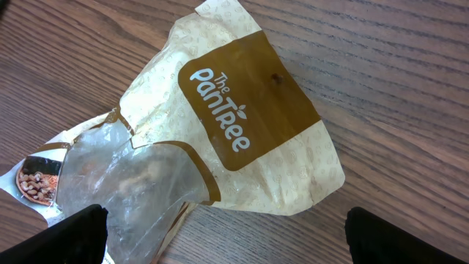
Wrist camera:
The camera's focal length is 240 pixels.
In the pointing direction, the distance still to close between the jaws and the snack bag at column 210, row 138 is 4.2 cm.
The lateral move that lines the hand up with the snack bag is 1.2 cm to the left.
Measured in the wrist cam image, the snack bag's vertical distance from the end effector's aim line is 1.4 cm up.
